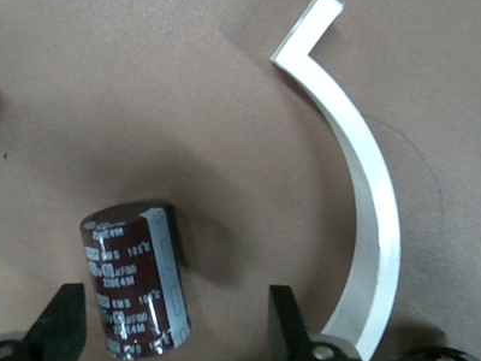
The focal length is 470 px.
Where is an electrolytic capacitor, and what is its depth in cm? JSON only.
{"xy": [135, 279], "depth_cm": 14.9}
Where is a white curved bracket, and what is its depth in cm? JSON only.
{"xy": [366, 212], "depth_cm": 15.9}
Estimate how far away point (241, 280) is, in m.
0.176
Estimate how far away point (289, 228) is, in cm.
17.2
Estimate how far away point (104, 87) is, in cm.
16.6
